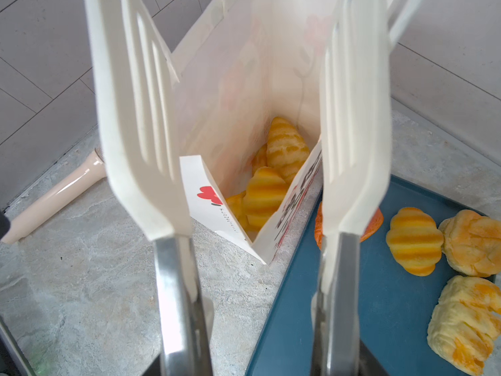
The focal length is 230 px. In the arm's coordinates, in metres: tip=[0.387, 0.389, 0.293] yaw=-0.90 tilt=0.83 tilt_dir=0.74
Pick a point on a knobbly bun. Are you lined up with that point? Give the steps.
Knobbly bun: at (476, 241)
Where the gripper would land if lowered straight down: (269, 299)
Gap right in the picture ≈ 0.285 m
Gap up in the picture ≈ 0.070 m
Picture right, in the arm's axes = (cos(yaw), sin(yaw)) = (cos(-0.90), sin(-0.90)) = (0.622, -0.783)
Picture up, in the arm's axes = (-sin(yaw), cos(yaw)) = (0.783, 0.622)
Move = gap right · picture right + gap up · picture up = 0.285 · (0.622, -0.783) + 0.070 · (0.783, 0.622) = (0.232, -0.180) m
Target = tip + move = (0.387, 0.389) + (0.232, -0.180) = (0.619, 0.209) m
Length of the move = √(0.232² + (-0.180)²) = 0.294 m
Lined up (within 0.02 m)? 0.294 ≥ 0.02, so no
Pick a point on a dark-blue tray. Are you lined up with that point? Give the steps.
Dark-blue tray: at (384, 311)
Where the gripper would land if lowered straight down: (269, 299)
Gap right in the picture ≈ 0.166 m
Gap up in the picture ≈ -0.016 m
Picture right, in the arm's axes = (cos(yaw), sin(yaw)) = (cos(-0.90), sin(-0.90)) = (0.622, -0.783)
Picture up, in the arm's axes = (-sin(yaw), cos(yaw)) = (0.783, 0.622)
Move = gap right · picture right + gap up · picture up = 0.166 · (0.622, -0.783) + (-0.016) · (0.783, 0.622) = (0.091, -0.140) m
Target = tip + move = (0.387, 0.389) + (0.091, -0.140) = (0.478, 0.249) m
Length of the move = √(0.091² + (-0.140)²) = 0.167 m
Lined up (within 0.02 m)? 0.167 ≥ 0.02, so no
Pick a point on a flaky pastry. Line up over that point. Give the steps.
Flaky pastry: at (466, 316)
Where the gripper would land if lowered straight down: (269, 299)
Gap right in the picture ≈ 0.248 m
Gap up in the picture ≈ -0.017 m
Picture right, in the arm's axes = (cos(yaw), sin(yaw)) = (cos(-0.90), sin(-0.90)) = (0.622, -0.783)
Picture up, in the arm's axes = (-sin(yaw), cos(yaw)) = (0.783, 0.622)
Move = gap right · picture right + gap up · picture up = 0.248 · (0.622, -0.783) + (-0.017) · (0.783, 0.622) = (0.141, -0.205) m
Target = tip + move = (0.387, 0.389) + (0.141, -0.205) = (0.528, 0.184) m
Length of the move = √(0.141² + (-0.205)²) = 0.249 m
Lined up before the move (within 0.02 m)? 0.249 ≥ 0.02, so no
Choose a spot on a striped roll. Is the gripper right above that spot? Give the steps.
Striped roll: at (414, 240)
Where the gripper would land if lowered straight down: (269, 299)
Gap right in the picture ≈ 0.200 m
Gap up in the picture ≈ 0.071 m
Picture right, in the arm's axes = (cos(yaw), sin(yaw)) = (cos(-0.90), sin(-0.90)) = (0.622, -0.783)
Picture up, in the arm's axes = (-sin(yaw), cos(yaw)) = (0.783, 0.622)
Move = gap right · picture right + gap up · picture up = 0.200 · (0.622, -0.783) + 0.071 · (0.783, 0.622) = (0.180, -0.112) m
Target = tip + move = (0.387, 0.389) + (0.180, -0.112) = (0.567, 0.277) m
Length of the move = √(0.180² + (-0.112)²) = 0.212 m
Lined up (within 0.02 m)? 0.212 ≥ 0.02, so no
